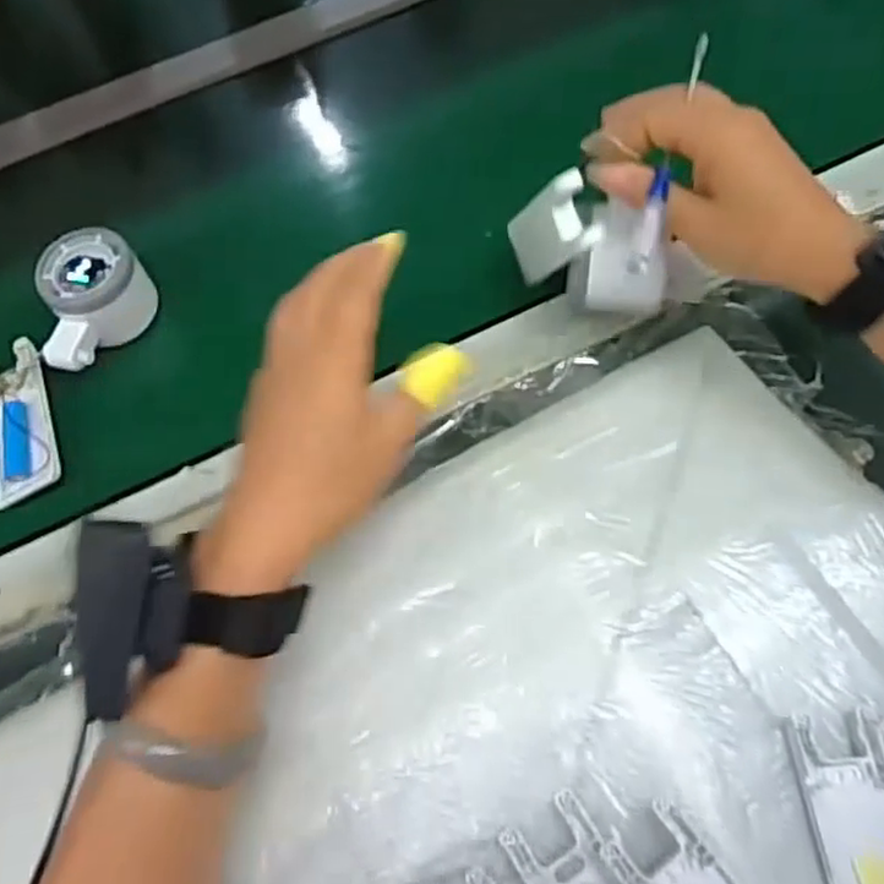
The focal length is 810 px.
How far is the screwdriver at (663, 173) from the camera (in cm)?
40.2
